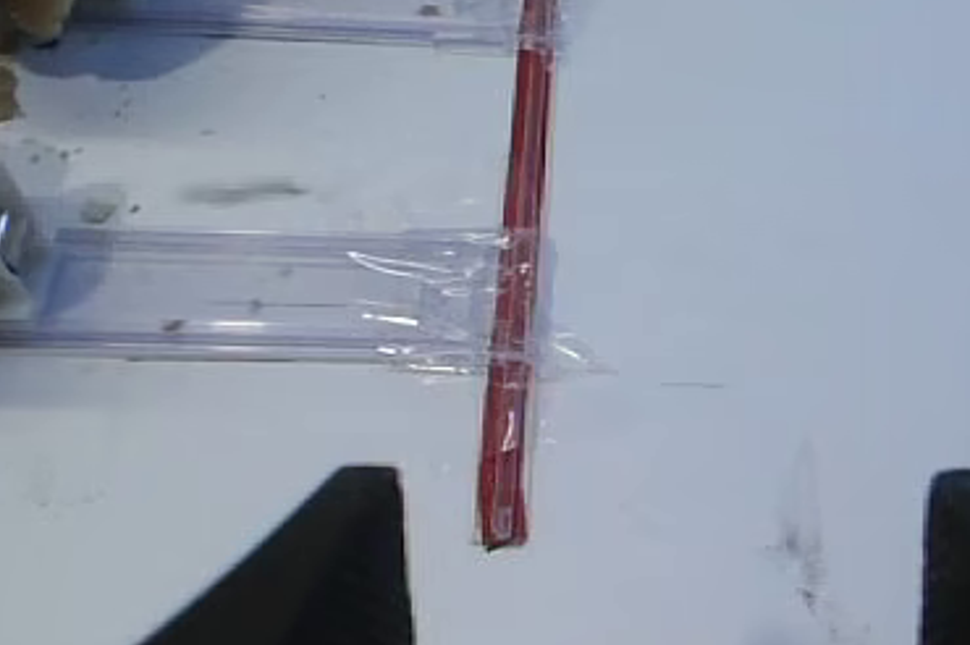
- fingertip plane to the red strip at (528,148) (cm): 24.6
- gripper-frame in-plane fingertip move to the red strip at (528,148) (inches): left 1.5, down 1.7
